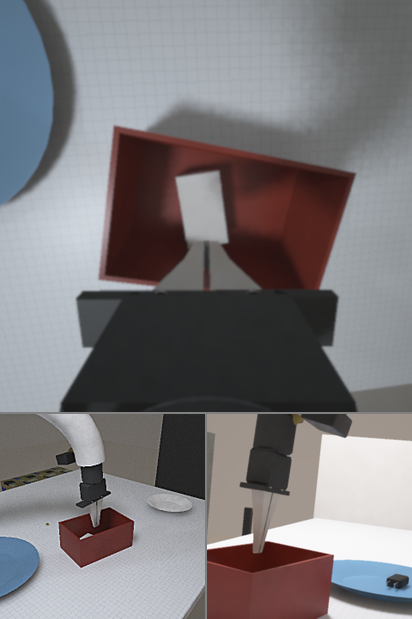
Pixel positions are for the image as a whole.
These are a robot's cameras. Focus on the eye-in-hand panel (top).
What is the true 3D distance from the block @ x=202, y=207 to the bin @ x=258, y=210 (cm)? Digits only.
6.8
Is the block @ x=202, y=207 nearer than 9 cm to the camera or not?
no
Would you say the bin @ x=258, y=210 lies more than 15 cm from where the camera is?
yes
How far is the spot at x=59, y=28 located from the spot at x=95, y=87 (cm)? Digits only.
5.2
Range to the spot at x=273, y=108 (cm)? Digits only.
22.1
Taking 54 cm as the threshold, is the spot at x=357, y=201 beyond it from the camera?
no
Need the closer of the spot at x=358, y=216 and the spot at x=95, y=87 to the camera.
spot at x=95, y=87
